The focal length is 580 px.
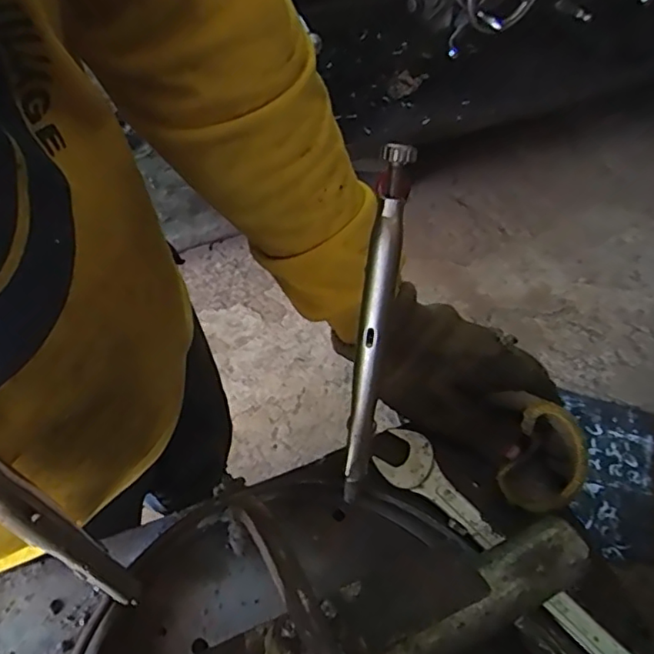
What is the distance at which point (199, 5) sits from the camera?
254mm

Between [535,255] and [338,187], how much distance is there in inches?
59.37

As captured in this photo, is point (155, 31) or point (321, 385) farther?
point (321, 385)

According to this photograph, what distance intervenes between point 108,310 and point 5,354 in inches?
1.98

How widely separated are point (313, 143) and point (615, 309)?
4.972ft

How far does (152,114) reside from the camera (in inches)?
11.65

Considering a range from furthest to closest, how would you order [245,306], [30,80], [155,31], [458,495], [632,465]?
[245,306] > [632,465] > [458,495] > [155,31] > [30,80]

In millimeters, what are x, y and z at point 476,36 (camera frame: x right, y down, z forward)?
(526, -1022, 2024)

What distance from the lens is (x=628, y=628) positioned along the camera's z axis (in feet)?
1.011

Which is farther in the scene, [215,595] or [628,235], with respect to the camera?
[628,235]

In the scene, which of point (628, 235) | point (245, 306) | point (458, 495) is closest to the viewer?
point (458, 495)

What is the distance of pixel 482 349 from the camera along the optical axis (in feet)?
1.158

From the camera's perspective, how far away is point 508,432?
1.128 feet

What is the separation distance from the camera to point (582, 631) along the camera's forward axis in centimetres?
30.3

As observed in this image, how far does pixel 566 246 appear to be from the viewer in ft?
5.514

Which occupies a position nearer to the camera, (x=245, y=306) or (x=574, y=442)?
(x=574, y=442)

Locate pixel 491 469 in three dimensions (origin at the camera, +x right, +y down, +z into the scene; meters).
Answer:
(0.102, 0.088, 0.356)

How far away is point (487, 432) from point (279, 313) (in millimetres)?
1183

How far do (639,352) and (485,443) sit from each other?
1.350 meters

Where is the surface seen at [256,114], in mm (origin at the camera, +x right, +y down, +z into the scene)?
(-36, -108, 292)

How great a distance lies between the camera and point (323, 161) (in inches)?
12.62

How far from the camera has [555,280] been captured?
5.274 ft

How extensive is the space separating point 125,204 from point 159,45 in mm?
76
